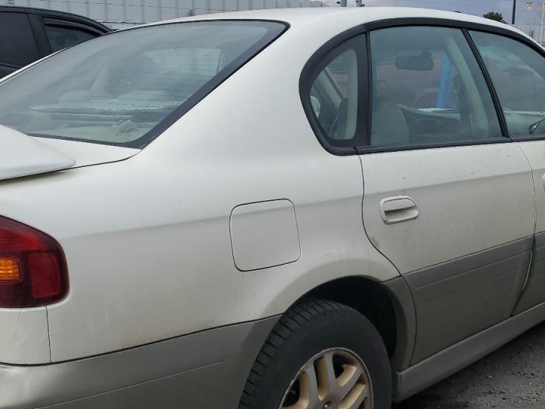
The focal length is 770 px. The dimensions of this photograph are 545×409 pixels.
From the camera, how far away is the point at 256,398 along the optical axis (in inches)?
79.7

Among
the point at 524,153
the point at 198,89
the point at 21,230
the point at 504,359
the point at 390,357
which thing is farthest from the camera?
the point at 504,359

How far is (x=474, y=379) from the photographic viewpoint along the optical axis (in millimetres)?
3623

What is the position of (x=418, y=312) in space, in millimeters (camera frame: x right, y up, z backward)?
(494, -368, -2621)

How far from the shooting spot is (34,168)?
1.70 meters

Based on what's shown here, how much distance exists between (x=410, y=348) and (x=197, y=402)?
1009mm

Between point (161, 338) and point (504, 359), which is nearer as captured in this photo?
point (161, 338)

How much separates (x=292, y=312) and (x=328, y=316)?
13 cm

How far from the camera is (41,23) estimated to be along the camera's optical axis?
656 cm

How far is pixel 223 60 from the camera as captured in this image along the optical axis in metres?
2.35

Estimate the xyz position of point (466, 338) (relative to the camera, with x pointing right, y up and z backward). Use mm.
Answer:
(745, -516, -2975)

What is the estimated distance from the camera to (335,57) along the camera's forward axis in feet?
8.29

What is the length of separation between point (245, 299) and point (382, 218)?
647 millimetres

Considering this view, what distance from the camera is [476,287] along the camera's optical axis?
2902mm

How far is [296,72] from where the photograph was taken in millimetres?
2340

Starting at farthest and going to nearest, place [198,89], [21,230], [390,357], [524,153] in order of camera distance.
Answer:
[524,153]
[390,357]
[198,89]
[21,230]

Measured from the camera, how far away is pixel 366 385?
2428 millimetres

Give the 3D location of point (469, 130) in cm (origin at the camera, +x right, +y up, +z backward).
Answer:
(75, 28, -301)

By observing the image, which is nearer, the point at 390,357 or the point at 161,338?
the point at 161,338

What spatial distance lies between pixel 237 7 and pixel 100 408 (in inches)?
709

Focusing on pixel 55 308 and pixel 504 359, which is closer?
pixel 55 308

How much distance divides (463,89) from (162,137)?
1.54m

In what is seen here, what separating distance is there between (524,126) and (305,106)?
142cm
